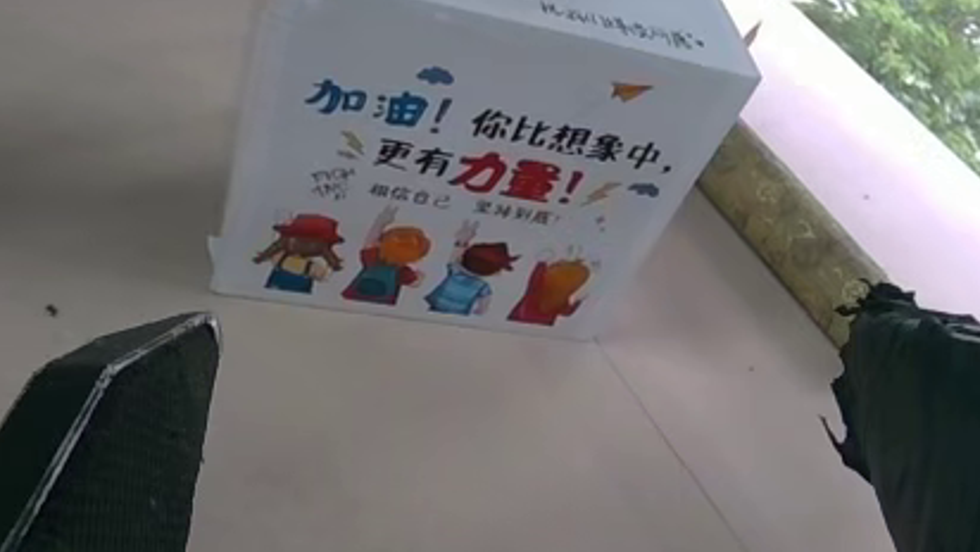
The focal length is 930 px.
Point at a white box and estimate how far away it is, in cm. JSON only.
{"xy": [495, 98], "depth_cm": 33.9}
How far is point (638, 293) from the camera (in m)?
0.465
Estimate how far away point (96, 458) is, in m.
0.073
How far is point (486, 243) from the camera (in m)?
0.386
